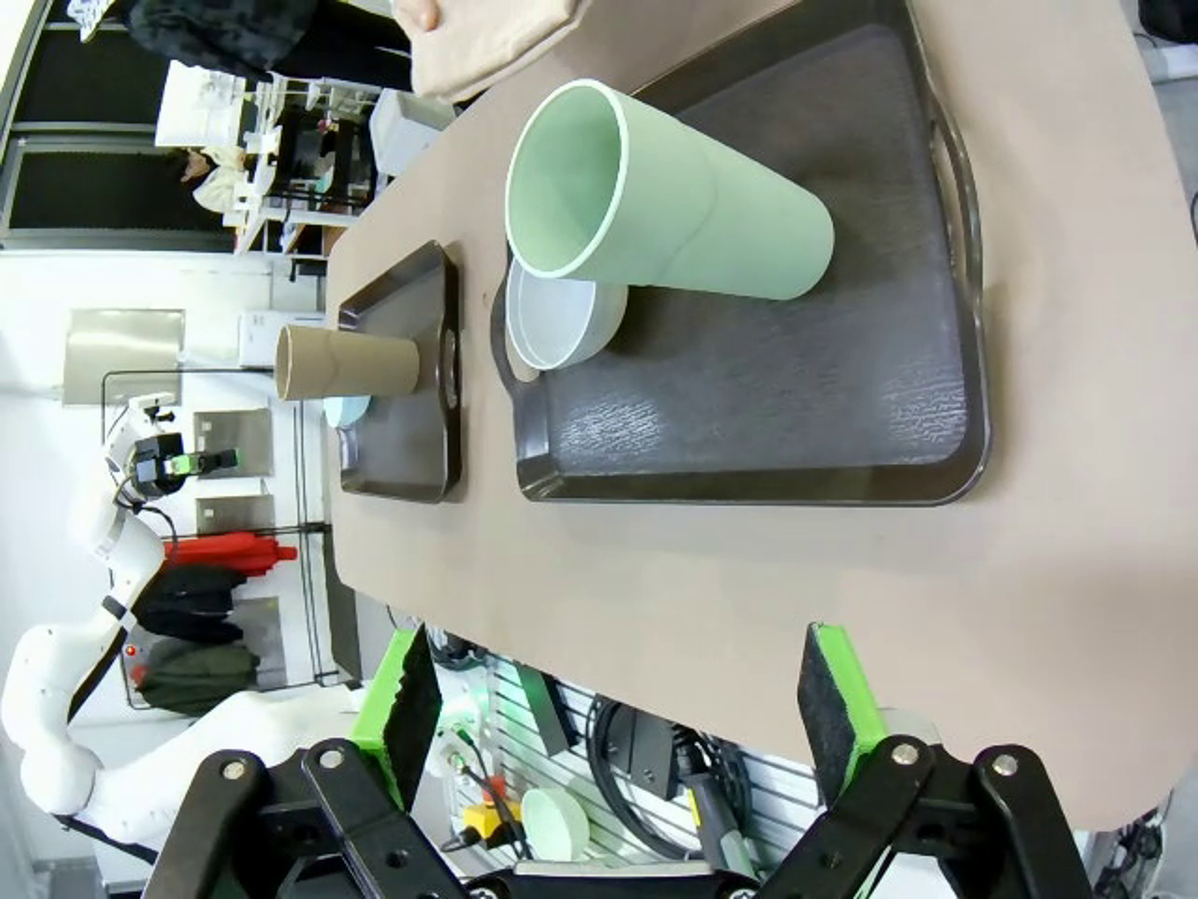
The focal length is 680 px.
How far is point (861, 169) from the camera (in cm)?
32.5
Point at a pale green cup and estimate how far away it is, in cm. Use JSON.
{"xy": [674, 188], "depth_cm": 25.3}
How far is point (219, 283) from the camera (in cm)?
380.4
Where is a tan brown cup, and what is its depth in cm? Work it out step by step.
Location: (347, 366)
Endpoints: (347, 332), (347, 396)
Size in the image = 396 − 332 = 64 px
Real size ≈ 7.2 cm
Depth = focal length × real size / size in the image = 680 × 7.2 / 64 = 76.5 cm
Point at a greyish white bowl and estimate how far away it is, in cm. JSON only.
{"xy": [558, 324], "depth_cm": 50.8}
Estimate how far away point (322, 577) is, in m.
4.251
